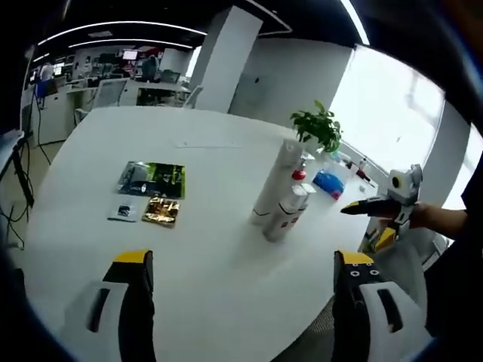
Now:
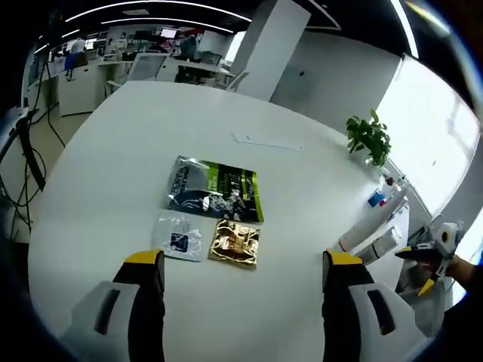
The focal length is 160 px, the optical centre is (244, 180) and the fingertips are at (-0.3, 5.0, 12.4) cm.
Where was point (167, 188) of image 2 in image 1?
[119, 181]
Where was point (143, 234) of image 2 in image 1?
[101, 209]
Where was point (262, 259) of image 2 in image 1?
[182, 220]
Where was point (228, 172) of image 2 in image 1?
[163, 168]
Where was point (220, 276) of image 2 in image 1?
[149, 230]
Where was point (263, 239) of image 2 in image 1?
[184, 208]
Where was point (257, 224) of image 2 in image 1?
[179, 199]
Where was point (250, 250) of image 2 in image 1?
[172, 214]
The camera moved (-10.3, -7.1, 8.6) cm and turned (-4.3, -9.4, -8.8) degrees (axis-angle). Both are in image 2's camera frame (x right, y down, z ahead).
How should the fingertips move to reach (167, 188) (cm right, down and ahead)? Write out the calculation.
Match in image 1: (119, 181)
Lens distortion: too large to triangulate
Depth by eye ≈ 23.0 cm
Right of the camera ≈ -12.1 cm
Down from the camera ≈ 1.3 cm
From the fingertips = (right, down, depth) - fingertips = (-12.1, 1.3, 23.0) - (-0.3, 5.0, 12.4) = (-11.8, -3.7, 10.6) cm
Between the fingers? no
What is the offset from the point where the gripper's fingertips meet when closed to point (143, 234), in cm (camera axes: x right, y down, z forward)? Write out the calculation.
Match in image 1: (101, 209)
Lens distortion: too large to triangulate
Depth by eye ≈ 16.4 cm
Right of the camera ≈ -12.8 cm
Down from the camera ≈ 6.7 cm
From the fingertips = (right, down, depth) - fingertips = (-12.8, 6.7, 16.4) - (-0.3, 5.0, 12.4) = (-12.5, 1.7, 4.0) cm
Between the fingers? no
